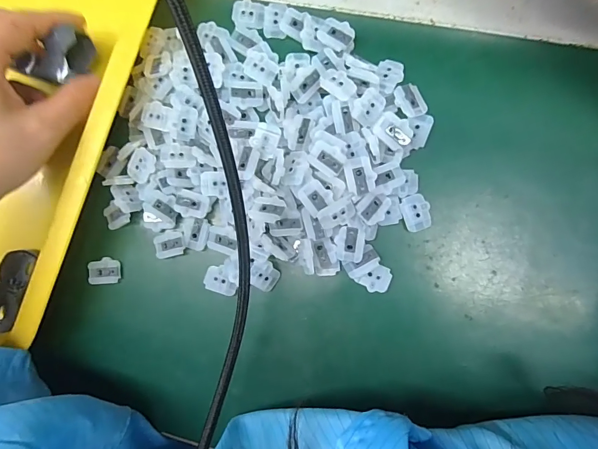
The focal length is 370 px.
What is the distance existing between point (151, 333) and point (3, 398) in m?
0.082

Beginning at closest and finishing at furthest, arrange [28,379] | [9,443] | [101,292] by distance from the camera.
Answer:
1. [9,443]
2. [28,379]
3. [101,292]

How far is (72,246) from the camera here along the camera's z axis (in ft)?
0.845

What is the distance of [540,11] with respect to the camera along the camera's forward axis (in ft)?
0.739

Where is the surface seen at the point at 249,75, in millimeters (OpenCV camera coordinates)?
(-32, -96, 240)

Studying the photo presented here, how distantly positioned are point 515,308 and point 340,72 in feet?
0.583

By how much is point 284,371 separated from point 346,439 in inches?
3.03

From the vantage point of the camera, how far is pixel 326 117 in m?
0.227

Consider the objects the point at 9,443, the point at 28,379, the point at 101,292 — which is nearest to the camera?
the point at 9,443

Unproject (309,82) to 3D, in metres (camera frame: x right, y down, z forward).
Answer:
(0.007, -0.087, 0.228)

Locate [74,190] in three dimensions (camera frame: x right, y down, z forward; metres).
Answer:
(-0.136, -0.021, 0.224)

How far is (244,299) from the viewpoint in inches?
7.42

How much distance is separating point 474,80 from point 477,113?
2.0cm

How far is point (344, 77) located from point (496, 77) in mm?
93

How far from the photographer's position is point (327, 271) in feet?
0.764

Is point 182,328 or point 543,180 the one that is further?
point 182,328

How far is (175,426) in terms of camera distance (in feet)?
0.798

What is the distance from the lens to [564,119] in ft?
0.720

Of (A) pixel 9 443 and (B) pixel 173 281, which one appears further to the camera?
(B) pixel 173 281

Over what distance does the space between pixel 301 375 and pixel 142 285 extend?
12.3 centimetres

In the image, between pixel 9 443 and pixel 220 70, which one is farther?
pixel 220 70

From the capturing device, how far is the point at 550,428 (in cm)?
18.1

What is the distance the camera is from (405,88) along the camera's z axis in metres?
0.228
